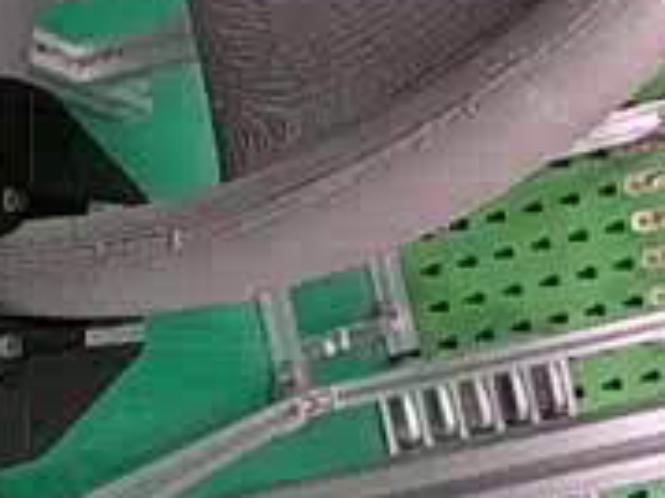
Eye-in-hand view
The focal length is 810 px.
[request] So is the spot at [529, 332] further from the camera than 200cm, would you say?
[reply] no
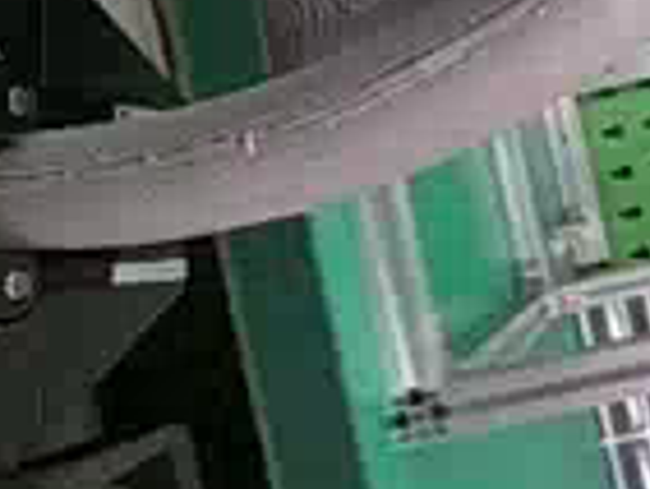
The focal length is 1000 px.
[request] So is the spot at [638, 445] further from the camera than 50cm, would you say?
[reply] yes
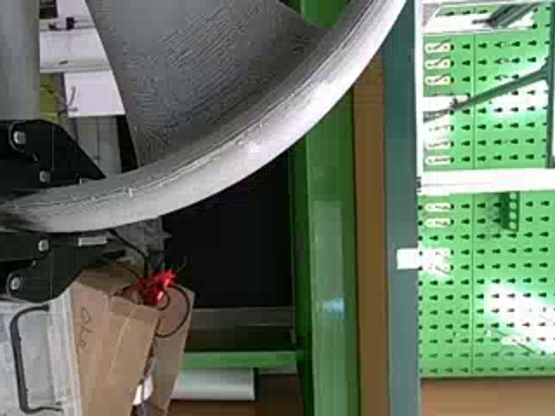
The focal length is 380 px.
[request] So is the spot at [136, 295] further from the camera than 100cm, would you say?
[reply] no
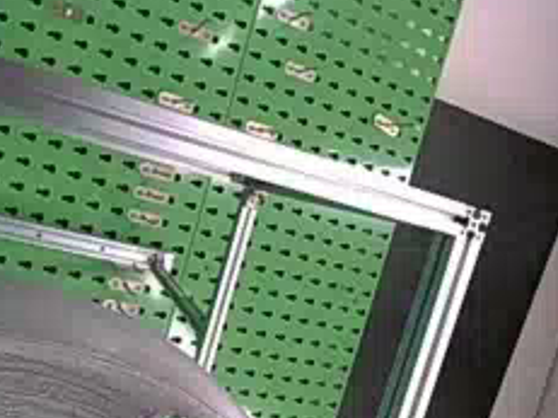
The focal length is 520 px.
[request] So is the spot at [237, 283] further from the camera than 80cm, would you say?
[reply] yes
